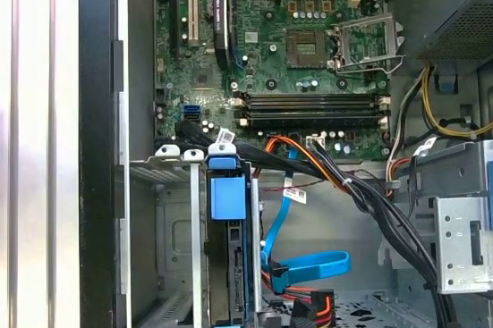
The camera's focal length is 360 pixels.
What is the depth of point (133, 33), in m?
0.29
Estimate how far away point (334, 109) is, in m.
0.37
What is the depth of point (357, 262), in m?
0.38
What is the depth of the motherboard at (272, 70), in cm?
36.9
